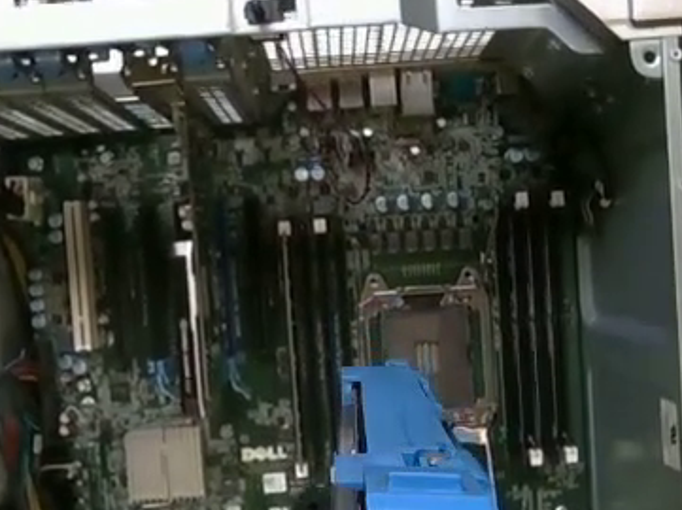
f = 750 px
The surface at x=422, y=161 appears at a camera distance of 44 centimetres.
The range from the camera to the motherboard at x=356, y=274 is 44 centimetres.
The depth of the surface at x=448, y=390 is 44 centimetres.
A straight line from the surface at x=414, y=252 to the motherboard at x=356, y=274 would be 4 centimetres long.
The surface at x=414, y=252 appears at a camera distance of 44 centimetres.
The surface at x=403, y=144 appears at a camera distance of 44 centimetres.
